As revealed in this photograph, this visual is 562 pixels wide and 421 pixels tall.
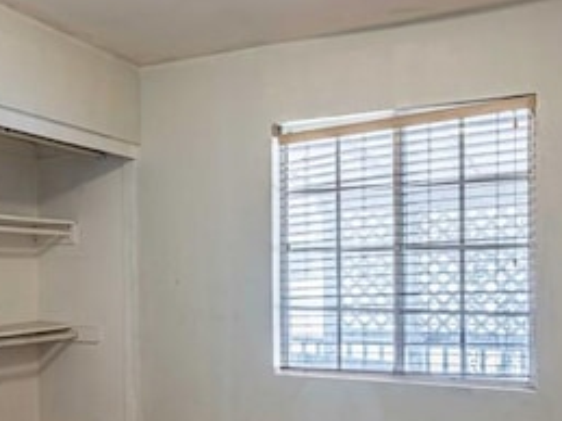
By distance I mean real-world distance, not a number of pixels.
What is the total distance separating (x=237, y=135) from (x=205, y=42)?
0.47 meters

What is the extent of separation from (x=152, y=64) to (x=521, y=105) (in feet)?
6.25

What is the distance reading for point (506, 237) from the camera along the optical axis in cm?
269

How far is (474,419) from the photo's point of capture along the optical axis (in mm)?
2623

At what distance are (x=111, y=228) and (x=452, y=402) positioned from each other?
201 centimetres

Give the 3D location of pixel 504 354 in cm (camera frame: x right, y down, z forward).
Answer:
(94, 61, 265)

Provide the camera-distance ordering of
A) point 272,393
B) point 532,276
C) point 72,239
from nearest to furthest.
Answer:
point 532,276 < point 272,393 < point 72,239

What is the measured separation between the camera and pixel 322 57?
123 inches

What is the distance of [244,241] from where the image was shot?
3.22m

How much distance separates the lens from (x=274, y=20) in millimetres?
2951

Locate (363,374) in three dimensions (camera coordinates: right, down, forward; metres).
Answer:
(0.38, 0.77, 2.92)

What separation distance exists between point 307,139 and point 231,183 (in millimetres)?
445

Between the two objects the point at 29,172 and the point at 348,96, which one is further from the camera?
the point at 29,172

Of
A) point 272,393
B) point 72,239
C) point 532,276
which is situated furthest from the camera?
point 72,239

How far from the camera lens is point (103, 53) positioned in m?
3.34

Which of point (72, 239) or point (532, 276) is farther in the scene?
point (72, 239)

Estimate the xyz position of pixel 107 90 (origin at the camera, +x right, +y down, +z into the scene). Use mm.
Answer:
(-885, -599, 3365)

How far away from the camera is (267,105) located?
3.24 meters

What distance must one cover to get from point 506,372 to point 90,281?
88.6 inches

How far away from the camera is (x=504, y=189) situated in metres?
2.72

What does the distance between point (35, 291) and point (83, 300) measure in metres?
0.37

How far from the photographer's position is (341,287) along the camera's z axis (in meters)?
3.03
